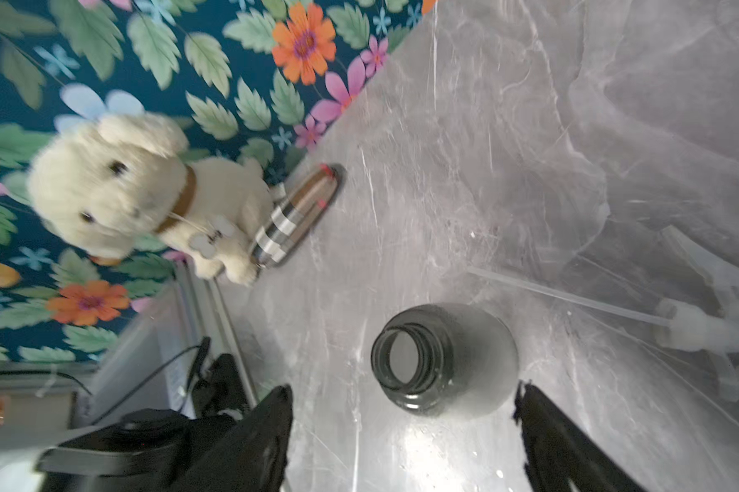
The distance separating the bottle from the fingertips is 4.5 centimeters.
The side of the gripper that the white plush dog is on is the left.
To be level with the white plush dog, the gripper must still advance 20.4 centimeters.
